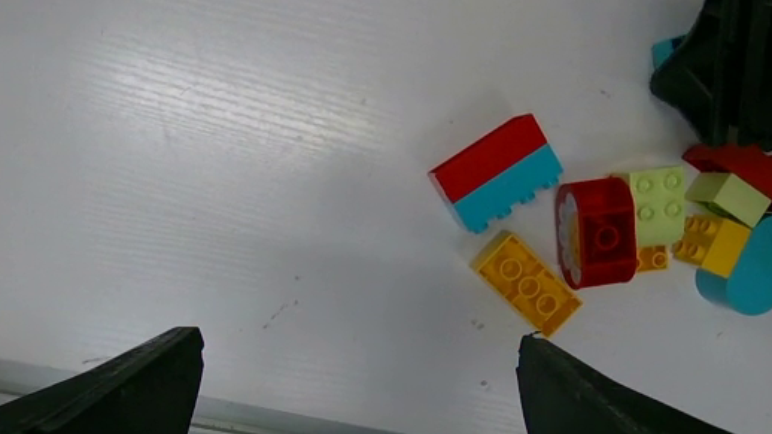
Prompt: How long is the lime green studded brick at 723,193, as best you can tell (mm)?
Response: 41 millimetres

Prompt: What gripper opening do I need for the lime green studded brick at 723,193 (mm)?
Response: 23 millimetres

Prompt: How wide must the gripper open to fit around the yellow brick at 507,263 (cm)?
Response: 3.0 centimetres

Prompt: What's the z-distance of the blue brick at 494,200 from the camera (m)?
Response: 0.329 metres

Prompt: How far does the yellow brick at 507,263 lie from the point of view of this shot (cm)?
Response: 35.2 centimetres

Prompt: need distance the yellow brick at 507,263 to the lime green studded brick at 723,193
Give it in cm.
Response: 13.0 centimetres

